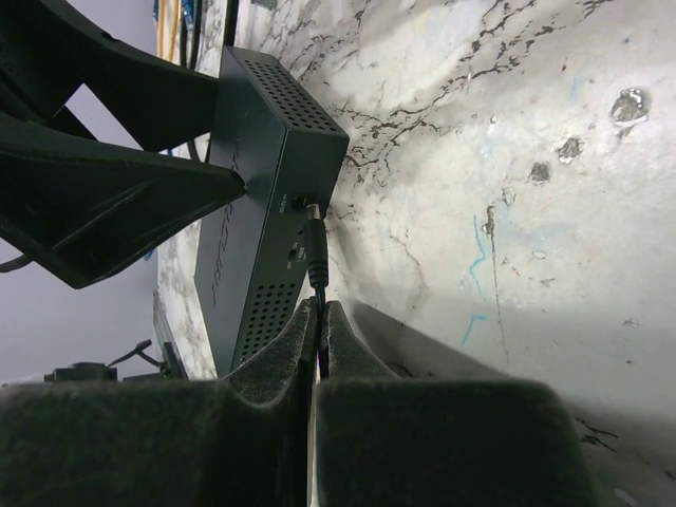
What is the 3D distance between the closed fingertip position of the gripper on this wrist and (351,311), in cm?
1.1

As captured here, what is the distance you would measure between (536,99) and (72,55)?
0.230 meters

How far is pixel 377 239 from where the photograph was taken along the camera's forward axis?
0.138m

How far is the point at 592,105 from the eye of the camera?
0.250 ft

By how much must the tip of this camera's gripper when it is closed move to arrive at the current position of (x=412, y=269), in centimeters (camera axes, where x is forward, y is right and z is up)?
(-2.6, 2.7, 1.6)

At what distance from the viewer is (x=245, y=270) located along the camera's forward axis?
0.605ft

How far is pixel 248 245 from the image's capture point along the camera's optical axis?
0.586 ft

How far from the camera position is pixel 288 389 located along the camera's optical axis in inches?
2.83

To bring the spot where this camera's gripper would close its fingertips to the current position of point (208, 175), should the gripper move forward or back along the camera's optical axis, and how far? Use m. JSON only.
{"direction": "forward", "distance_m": 0.020}

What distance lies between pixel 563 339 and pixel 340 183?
0.099m

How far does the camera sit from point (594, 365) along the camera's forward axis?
77mm

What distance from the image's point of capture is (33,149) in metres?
0.144

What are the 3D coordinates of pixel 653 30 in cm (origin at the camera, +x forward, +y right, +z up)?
(6.7, 5.1, 3.7)

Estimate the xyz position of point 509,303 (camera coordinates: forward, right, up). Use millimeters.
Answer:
(94, 38, -11)

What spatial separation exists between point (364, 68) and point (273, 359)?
104 mm

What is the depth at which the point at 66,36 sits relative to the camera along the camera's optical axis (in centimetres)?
20.5

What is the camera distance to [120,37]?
2.166 ft

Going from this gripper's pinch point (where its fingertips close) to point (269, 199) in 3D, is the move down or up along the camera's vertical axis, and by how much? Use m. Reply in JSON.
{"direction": "up", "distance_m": 0.041}

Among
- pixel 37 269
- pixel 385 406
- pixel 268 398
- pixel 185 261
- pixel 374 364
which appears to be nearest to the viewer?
pixel 385 406

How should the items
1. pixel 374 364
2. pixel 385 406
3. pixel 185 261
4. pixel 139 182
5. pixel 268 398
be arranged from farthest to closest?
pixel 185 261 > pixel 139 182 > pixel 374 364 > pixel 268 398 > pixel 385 406

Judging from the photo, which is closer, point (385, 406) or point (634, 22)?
point (385, 406)

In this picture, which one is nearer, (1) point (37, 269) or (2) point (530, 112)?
(2) point (530, 112)

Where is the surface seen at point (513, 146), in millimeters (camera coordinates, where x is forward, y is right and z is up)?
(91, 38, 24)

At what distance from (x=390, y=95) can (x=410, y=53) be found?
14 millimetres

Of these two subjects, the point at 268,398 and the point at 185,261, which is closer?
the point at 268,398

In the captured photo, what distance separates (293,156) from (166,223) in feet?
0.239

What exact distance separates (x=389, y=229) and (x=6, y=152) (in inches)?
5.28
